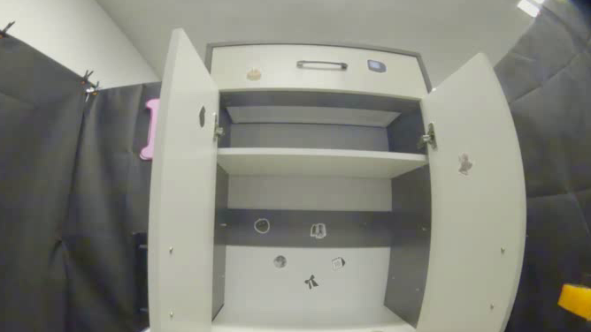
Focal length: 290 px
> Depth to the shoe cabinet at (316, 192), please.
Around 784 millimeters.
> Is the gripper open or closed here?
It isn't possible to tell, because the gripper's jaws can't be clearly seen in the photo.
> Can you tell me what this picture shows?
A white cabinet with grey parts stands with both doors swung open, showing empty shelf space and small stickers, with dark sheeting on either side.
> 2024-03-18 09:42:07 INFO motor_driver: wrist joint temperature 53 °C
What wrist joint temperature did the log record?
53 °C
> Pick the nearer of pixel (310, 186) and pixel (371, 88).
Pixel (371, 88).
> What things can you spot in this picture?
A white and grey piece of furniture with stickers, dark curtain-like sheets, a pink bone-shaped item and part of something yellow-orange.
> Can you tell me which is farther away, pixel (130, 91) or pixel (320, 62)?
Pixel (130, 91).
